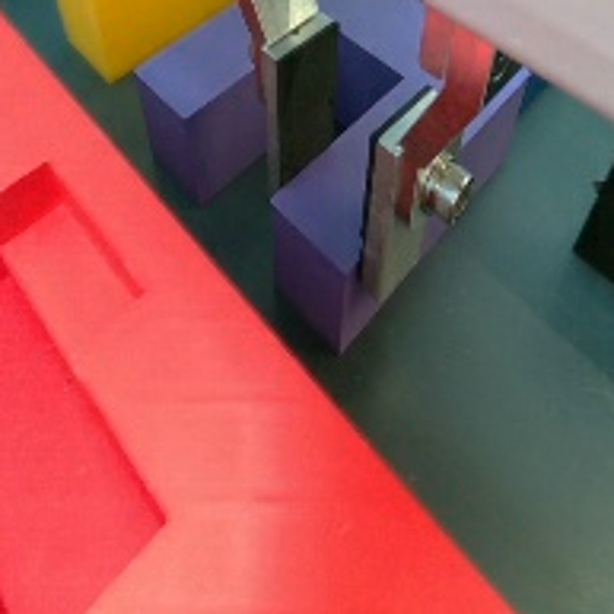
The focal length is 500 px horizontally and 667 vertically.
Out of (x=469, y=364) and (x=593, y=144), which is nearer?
(x=469, y=364)

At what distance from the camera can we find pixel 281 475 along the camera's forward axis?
8.1 cm

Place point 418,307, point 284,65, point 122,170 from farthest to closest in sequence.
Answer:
1. point 418,307
2. point 284,65
3. point 122,170

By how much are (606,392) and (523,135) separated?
3.64 inches

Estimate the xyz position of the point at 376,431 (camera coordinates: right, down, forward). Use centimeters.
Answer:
(2.0, 2.7, 14.4)

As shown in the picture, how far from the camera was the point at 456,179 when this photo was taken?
0.124 metres

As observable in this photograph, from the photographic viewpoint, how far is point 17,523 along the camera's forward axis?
122mm

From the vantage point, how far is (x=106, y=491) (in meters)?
0.126

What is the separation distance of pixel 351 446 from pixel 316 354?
0.073m

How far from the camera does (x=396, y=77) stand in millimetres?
194

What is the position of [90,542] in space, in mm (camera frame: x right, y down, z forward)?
(-53, 43, 120)

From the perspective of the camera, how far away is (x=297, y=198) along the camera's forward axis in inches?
6.33

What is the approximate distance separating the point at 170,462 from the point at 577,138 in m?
0.197

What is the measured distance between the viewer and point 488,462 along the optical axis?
140mm

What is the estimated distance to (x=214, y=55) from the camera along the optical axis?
0.183 m

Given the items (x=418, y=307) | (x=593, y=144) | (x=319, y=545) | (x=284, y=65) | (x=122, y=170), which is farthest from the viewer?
(x=593, y=144)

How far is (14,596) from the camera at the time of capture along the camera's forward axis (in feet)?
0.375

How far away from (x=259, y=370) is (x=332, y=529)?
0.025 meters

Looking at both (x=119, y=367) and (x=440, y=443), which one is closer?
(x=119, y=367)

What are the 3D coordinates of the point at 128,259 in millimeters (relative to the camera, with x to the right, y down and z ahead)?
(-37, -7, 103)

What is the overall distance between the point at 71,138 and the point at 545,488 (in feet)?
0.463

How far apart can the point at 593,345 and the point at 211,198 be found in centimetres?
13.6

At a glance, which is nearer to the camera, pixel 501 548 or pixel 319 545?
pixel 319 545
